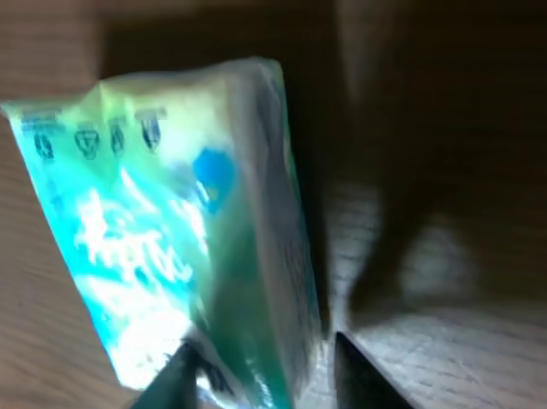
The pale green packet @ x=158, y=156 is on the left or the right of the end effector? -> left
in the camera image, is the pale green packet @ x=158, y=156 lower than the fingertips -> no
